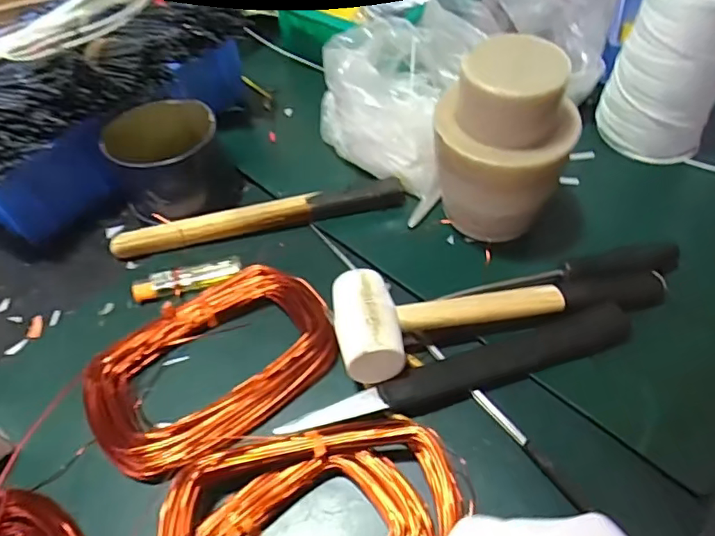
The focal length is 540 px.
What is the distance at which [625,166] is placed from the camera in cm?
55.9

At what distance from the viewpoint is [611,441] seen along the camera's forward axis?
35.9 centimetres

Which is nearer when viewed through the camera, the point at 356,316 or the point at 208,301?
the point at 356,316

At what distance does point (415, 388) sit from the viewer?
0.377m

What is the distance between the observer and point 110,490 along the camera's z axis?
0.375 metres

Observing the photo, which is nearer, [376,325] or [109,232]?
[376,325]

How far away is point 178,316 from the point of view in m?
0.426

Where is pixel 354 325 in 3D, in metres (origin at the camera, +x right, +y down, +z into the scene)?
(-0.001, 0.040, 0.377)

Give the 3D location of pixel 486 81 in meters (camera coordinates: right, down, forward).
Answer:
(0.093, -0.133, 0.380)

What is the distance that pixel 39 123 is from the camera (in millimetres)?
455

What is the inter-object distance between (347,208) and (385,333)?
16.7 centimetres

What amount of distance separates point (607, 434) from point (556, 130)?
0.223 meters

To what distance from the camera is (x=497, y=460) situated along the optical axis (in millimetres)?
359

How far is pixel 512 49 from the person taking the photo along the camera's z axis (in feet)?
1.248

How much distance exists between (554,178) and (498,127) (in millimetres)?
68

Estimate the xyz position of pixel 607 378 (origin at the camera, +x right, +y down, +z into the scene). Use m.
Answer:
(0.187, 0.082, 0.390)

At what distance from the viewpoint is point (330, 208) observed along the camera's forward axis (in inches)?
19.43

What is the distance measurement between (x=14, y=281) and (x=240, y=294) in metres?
0.212

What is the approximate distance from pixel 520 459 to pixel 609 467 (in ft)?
0.193

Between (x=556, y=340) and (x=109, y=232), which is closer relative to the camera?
(x=556, y=340)

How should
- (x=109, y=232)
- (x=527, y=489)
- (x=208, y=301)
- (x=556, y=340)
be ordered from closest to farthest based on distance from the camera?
(x=527, y=489)
(x=556, y=340)
(x=208, y=301)
(x=109, y=232)

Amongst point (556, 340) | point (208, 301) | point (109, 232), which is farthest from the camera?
point (109, 232)

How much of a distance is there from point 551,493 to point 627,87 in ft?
1.317
